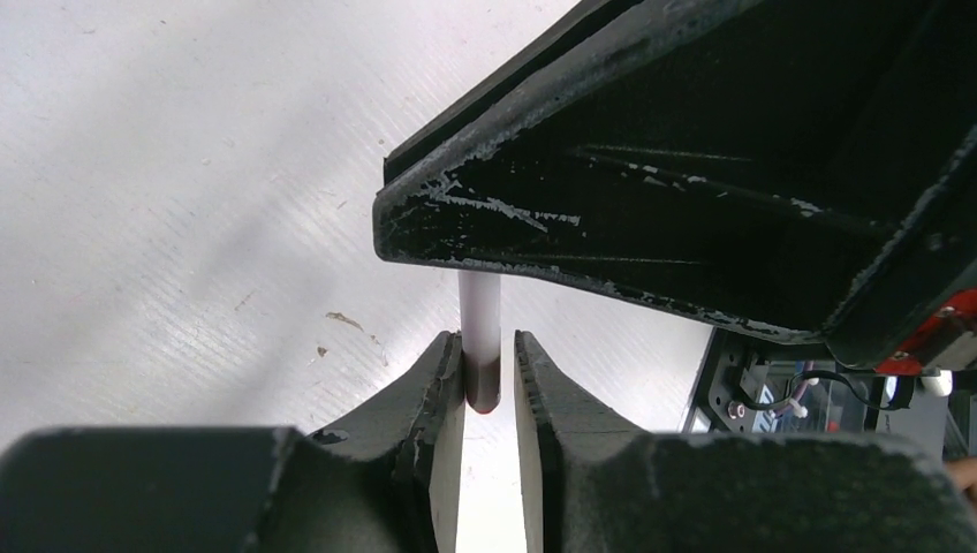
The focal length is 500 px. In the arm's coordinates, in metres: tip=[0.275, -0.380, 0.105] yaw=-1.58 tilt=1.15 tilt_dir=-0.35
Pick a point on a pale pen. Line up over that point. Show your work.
Pale pen: at (481, 304)
Going straight down, the gripper lands at: (489, 342)
Error right in the image ≈ -0.025 m
Error up in the image ≈ 0.007 m
Image right, in the arm's axes = (cos(yaw), sin(yaw)) = (cos(-1.58), sin(-1.58)) = (-0.009, -1.000)
Image up, in the arm's axes = (-sin(yaw), cos(yaw)) = (1.000, -0.009)
Move = error right × image right + error up × image up = -0.025 × (-0.009, -1.000) + 0.007 × (1.000, -0.009) = (0.007, 0.025) m
Goal = tip + move = (0.275, -0.380) + (0.007, 0.025) = (0.282, -0.355) m
Distance to move = √(0.007² + 0.025²) = 0.026 m
Already lined up (within 0.02 m)? 0.026 ≥ 0.02, so no
